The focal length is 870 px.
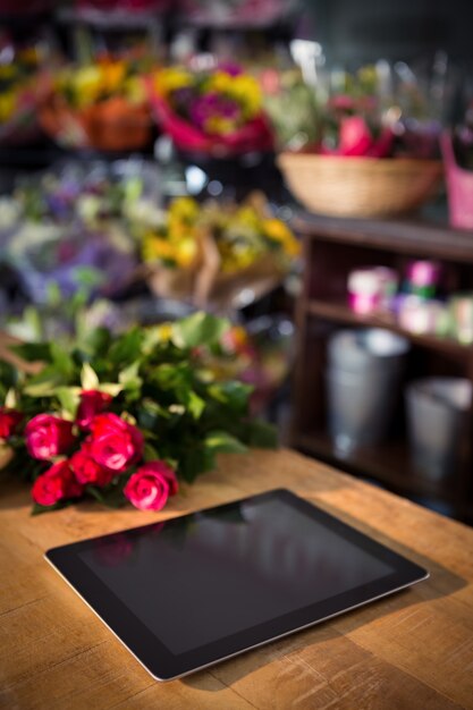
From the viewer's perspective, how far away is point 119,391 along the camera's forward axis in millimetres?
1286

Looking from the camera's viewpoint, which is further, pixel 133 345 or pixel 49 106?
pixel 49 106

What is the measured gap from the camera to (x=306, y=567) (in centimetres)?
105

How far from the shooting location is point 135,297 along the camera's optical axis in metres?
2.87

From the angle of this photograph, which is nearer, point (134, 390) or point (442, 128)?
point (134, 390)

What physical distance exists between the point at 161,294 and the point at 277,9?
4.54 feet

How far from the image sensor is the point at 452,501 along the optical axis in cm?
242

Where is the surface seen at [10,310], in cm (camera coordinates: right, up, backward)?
(-75, 15, -289)

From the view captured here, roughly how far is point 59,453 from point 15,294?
204 cm

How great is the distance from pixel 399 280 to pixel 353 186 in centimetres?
57

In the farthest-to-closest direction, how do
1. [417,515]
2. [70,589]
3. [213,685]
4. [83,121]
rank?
[83,121] > [417,515] > [70,589] > [213,685]

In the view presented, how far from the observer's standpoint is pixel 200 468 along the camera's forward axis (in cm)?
128

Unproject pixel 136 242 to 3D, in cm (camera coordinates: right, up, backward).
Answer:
(-30, 34, -263)

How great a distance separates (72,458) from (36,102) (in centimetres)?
240

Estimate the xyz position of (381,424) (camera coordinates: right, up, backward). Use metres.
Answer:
(0.46, -0.22, -2.77)

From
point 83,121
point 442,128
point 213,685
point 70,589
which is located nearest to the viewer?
point 213,685

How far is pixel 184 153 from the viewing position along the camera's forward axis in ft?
10.9

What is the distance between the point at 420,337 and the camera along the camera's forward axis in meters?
2.43

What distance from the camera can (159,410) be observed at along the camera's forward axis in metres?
1.29

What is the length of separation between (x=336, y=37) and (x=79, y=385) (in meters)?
2.47

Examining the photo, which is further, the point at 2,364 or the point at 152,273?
the point at 152,273

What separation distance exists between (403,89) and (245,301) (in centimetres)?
80

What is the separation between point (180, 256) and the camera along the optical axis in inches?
99.7
